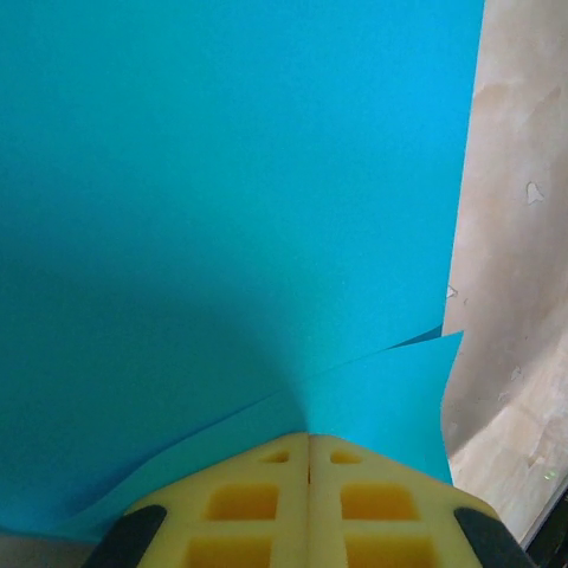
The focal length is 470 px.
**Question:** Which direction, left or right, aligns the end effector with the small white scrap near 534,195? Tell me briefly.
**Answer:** The answer is right.

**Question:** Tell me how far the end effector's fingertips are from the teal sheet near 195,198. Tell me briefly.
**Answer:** 5.7cm from the fingertips.

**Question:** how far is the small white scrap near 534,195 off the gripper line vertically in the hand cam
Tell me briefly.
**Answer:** I'd say 3.4cm up.

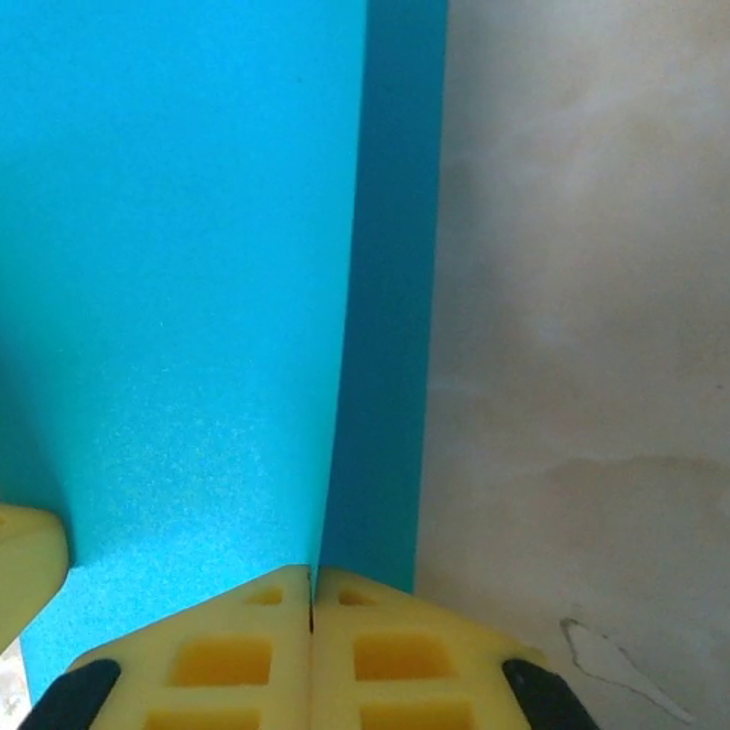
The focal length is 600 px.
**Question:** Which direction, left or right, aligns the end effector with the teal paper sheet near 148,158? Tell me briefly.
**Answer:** The answer is left.

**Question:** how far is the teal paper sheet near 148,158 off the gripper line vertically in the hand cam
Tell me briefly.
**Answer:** I'd say 6.3cm up.

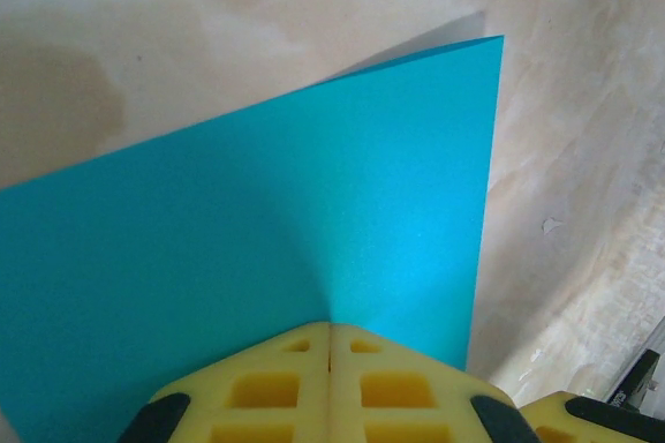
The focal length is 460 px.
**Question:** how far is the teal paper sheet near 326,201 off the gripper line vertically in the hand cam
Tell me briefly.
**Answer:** I'd say 3.4cm up.

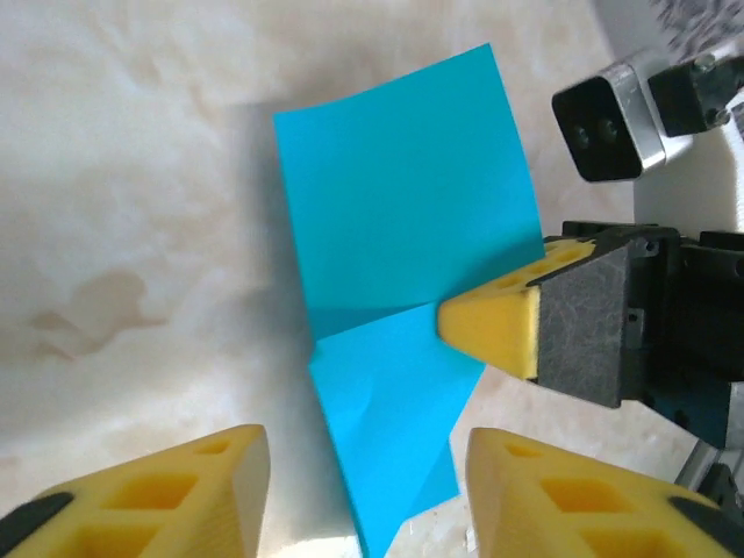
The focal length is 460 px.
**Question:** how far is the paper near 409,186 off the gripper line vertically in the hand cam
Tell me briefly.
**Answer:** I'd say 2.6cm up.

